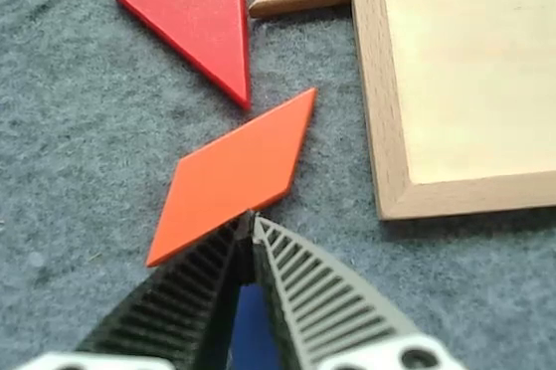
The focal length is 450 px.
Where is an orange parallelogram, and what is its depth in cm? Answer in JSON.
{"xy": [234, 174], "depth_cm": 13.8}
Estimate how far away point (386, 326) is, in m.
0.081
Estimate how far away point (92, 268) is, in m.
0.145
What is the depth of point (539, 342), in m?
0.128
